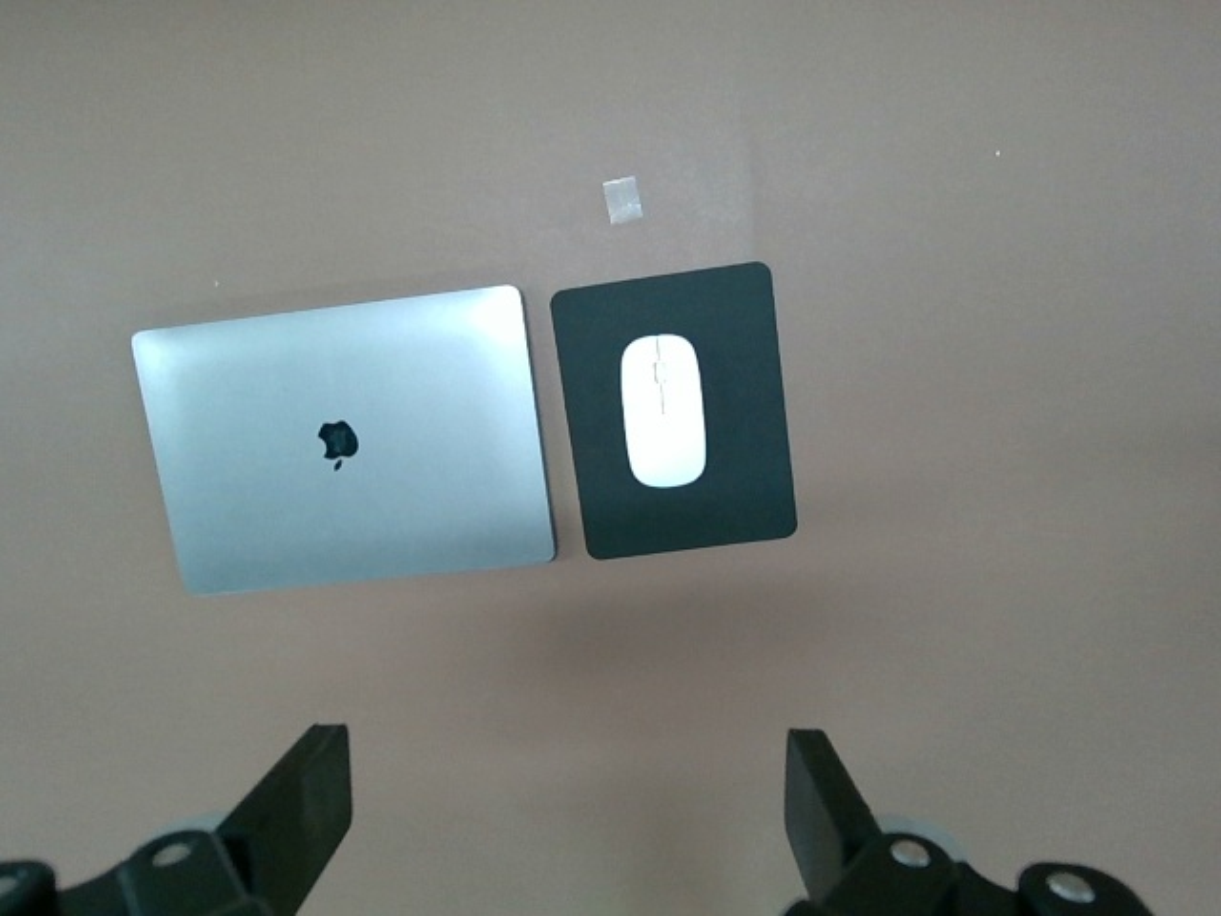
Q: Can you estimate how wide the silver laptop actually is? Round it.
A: Around 0.21 m across.
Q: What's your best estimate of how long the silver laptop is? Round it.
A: 0.30 m or so.
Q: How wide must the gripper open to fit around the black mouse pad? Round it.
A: Around 0.16 m, I'd say.
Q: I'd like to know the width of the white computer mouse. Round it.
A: The white computer mouse: about 0.06 m.
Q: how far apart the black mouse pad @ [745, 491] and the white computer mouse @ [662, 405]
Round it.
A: I get 0.09 m.
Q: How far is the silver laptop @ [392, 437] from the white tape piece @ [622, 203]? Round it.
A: Just about 0.25 m.
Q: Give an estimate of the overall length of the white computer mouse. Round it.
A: 0.11 m.
